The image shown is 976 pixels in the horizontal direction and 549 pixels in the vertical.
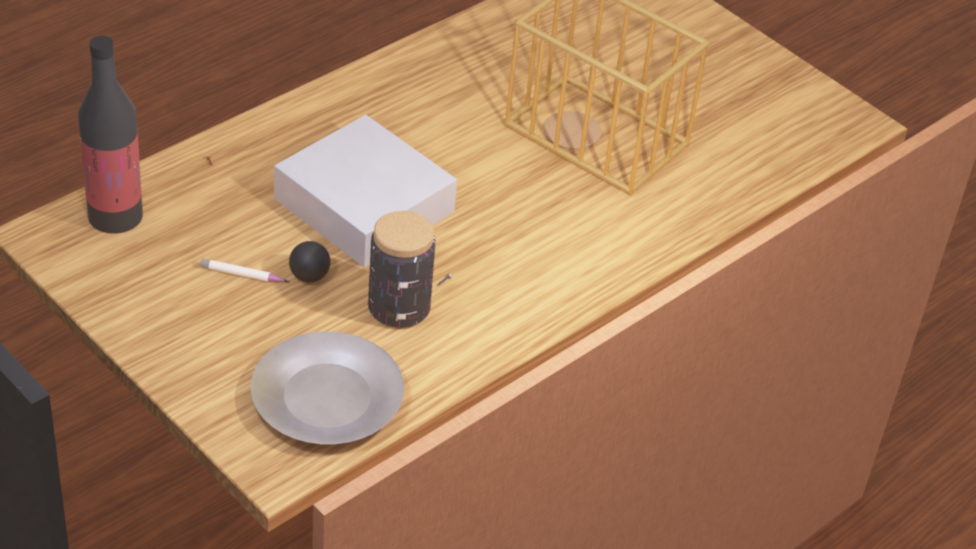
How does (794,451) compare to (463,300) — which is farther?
(794,451)

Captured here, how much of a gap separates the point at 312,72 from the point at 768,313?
5.865 ft

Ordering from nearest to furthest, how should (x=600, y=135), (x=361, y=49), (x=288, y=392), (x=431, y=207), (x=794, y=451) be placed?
(x=288, y=392)
(x=431, y=207)
(x=600, y=135)
(x=794, y=451)
(x=361, y=49)

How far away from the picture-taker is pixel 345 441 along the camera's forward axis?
2343 mm

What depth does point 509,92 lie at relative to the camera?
2.80m

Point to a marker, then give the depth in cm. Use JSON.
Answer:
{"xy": [240, 271], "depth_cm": 256.2}

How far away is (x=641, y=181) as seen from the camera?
275.9 cm

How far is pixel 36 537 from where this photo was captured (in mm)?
2014

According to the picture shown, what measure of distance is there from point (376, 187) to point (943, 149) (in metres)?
0.83

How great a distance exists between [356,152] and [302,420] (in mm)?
466

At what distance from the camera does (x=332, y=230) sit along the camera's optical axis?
2.62 meters

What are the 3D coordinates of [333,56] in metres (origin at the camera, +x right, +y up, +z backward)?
(-0.346, 0.488, -4.222)

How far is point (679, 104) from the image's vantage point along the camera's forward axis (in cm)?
273.5

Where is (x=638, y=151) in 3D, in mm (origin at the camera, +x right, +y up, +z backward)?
(215, 176, -2693)

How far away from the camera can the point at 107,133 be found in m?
2.49

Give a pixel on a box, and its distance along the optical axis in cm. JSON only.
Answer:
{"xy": [361, 184], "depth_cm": 262.9}

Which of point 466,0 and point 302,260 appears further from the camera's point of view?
point 466,0

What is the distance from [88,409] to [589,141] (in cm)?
114.6

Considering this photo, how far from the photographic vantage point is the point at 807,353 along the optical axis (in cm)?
283.6
